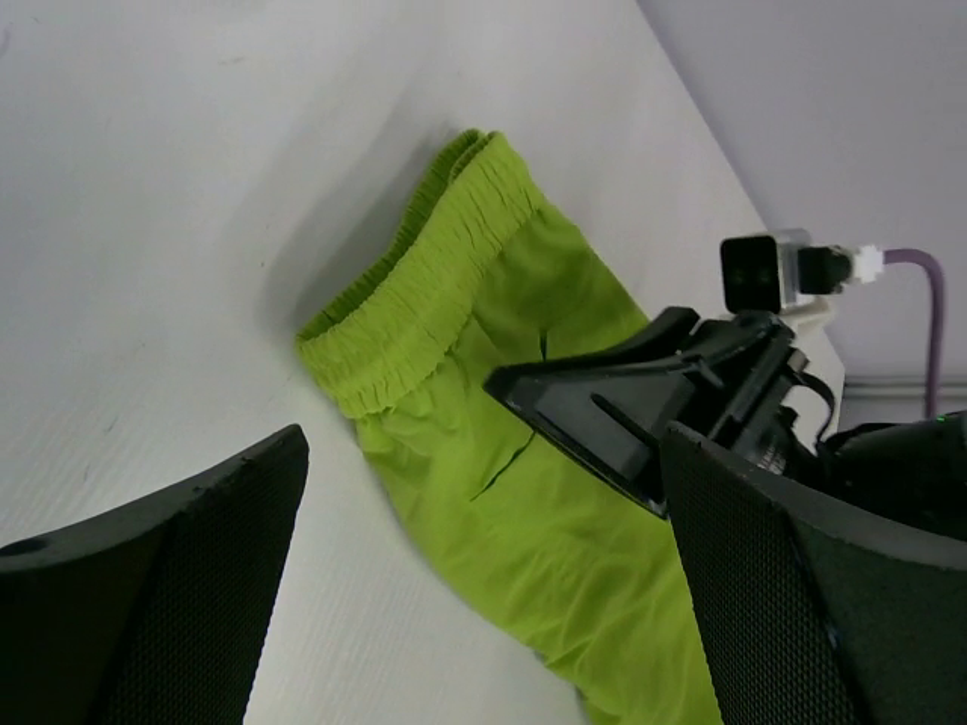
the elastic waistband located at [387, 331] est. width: 5.5cm.
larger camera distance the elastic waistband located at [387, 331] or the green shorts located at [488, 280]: The green shorts.
